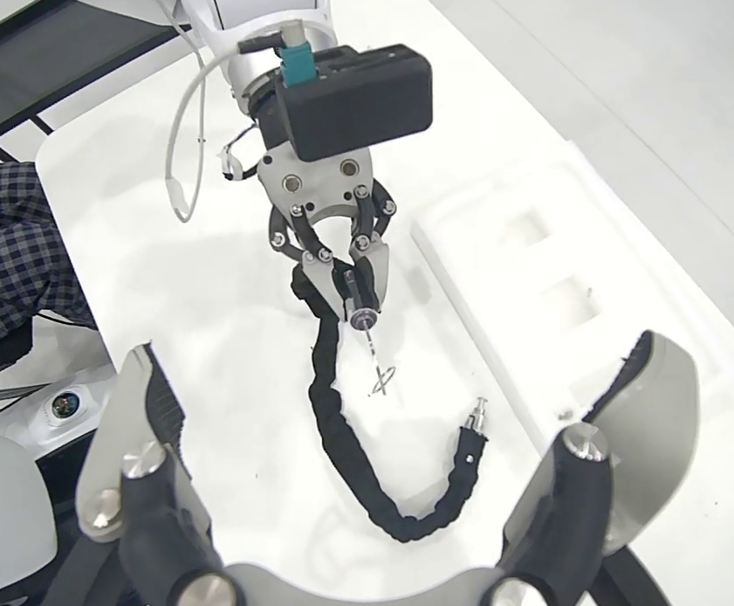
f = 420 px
measured depth of the surface at column 264, row 317 - 47.9 centimetres
measured depth of the surface at column 287, row 375 - 45.7 centimetres
measured depth of the surface at column 372, row 37 - 59.0 centimetres
